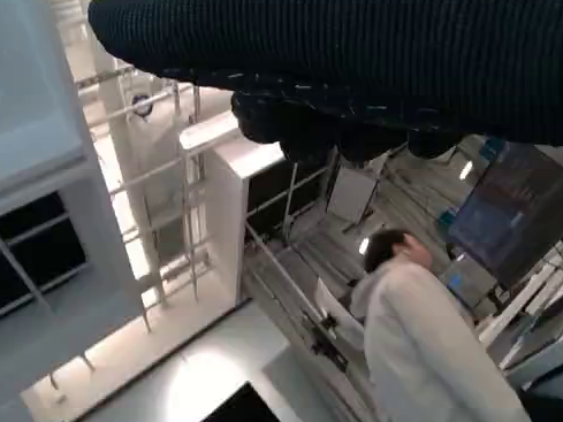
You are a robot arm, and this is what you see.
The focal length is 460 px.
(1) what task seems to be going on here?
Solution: it's not clear, since the gripper doesn't seem to be working on anything in view.
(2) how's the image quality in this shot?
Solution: it's a bit blurry and soft, with some bright blown-out spots from the lights.
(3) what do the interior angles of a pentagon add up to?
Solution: 540 degrees
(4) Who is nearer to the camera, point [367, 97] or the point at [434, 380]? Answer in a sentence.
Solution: The closer one is point [367, 97].
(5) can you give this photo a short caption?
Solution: tilted wrist-camera view of a lab-like room
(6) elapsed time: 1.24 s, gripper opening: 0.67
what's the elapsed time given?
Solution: the elapsed time is 1.24 s.
